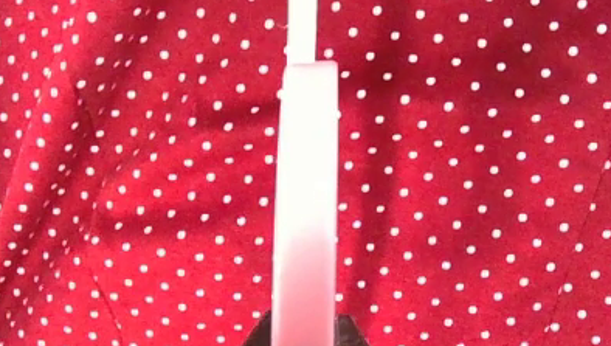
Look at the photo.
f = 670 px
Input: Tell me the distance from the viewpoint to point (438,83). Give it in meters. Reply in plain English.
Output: Looking through the camera, point (438,83) is about 0.273 meters away.
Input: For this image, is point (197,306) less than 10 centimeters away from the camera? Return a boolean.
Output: False
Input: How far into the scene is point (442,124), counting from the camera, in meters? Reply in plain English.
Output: Point (442,124) sits 0.275 meters from the camera.
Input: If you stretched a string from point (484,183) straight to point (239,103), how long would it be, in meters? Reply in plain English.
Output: Between point (484,183) and point (239,103), the distance is 0.109 meters.
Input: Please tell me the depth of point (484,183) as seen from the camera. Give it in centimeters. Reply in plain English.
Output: Point (484,183) lies at roughly 27.5 centimeters from the camera.
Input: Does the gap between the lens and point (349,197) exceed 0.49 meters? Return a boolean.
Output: False
